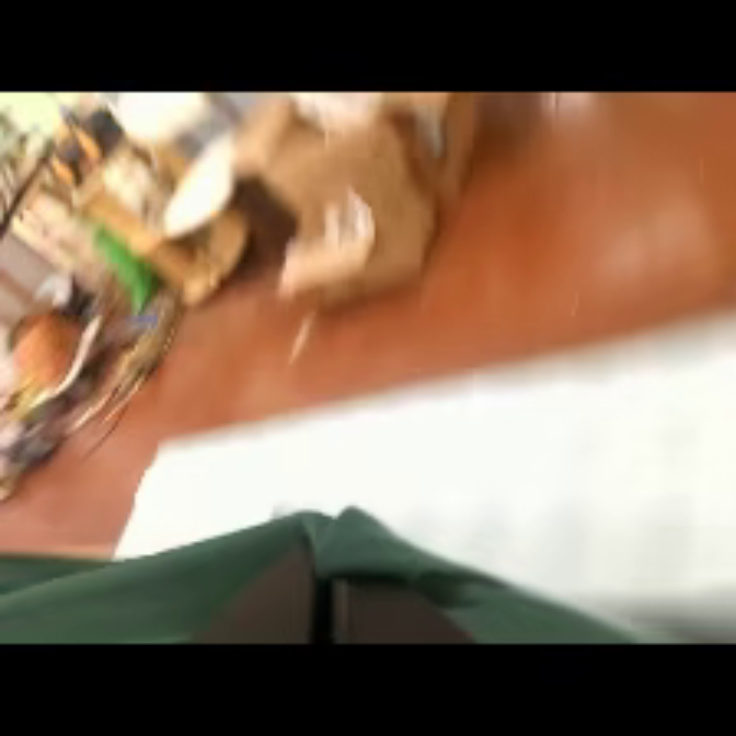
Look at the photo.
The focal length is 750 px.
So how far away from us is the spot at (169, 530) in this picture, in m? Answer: From the viewpoint of this photo, the spot at (169, 530) is 0.964 m away.
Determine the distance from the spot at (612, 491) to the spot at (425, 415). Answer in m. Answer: Measured in 3D, the distance from the spot at (612, 491) to the spot at (425, 415) is 0.227 m.
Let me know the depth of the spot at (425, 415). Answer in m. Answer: The distance from the camera to the spot at (425, 415) is 0.774 m.
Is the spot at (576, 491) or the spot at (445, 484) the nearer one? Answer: Of the spot at (576, 491) and the spot at (445, 484), the one in front from the camera's view is the spot at (576, 491).
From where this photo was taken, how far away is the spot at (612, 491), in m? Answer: The camera is separated from the spot at (612, 491) by 0.590 m.
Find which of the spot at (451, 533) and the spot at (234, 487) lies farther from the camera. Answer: Between the spot at (451, 533) and the spot at (234, 487), the object deeper in the scene is the spot at (234, 487).
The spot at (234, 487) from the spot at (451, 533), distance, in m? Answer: Measured point to point, the spot at (234, 487) and the spot at (451, 533) are 0.335 m apart.
